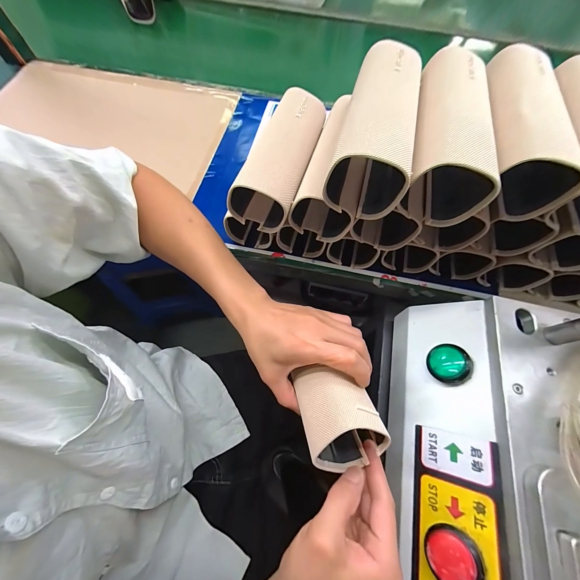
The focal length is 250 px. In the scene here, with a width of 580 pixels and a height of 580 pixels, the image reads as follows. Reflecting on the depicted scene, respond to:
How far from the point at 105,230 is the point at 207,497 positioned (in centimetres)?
40.7

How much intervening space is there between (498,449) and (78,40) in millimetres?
1211

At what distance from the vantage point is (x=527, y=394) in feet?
0.809

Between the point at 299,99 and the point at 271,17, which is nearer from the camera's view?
the point at 299,99

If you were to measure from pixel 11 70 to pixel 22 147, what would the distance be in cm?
60.3

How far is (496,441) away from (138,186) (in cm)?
46.9

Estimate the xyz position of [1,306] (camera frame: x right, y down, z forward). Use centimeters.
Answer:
(-21.0, 1.2, 18.4)

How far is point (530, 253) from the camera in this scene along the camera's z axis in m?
0.297

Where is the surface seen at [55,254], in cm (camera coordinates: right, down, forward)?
(-21.3, -3.2, 23.0)

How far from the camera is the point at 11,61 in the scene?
525 mm

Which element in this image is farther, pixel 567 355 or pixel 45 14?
pixel 45 14

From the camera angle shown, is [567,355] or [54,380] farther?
[567,355]

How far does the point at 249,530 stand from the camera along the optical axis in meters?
0.388

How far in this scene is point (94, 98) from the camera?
523 millimetres

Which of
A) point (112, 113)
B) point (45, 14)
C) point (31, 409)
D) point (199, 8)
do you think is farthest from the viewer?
point (199, 8)

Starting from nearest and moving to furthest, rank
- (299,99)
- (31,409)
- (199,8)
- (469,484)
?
1. (31,409)
2. (469,484)
3. (299,99)
4. (199,8)

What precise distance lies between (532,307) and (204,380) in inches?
19.00

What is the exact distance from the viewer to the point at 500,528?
215mm

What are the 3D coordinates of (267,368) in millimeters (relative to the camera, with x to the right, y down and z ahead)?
(-25, 86, 280)

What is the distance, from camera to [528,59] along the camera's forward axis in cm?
26.1

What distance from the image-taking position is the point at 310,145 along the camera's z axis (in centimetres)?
32.5

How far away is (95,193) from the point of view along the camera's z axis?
25.3cm

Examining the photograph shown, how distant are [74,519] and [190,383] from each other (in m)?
0.223
